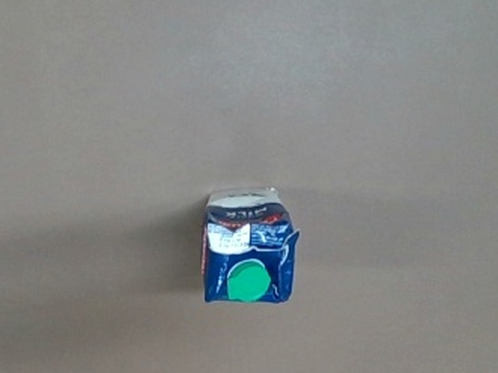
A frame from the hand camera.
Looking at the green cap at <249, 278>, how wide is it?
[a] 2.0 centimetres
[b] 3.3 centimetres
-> [b] 3.3 centimetres
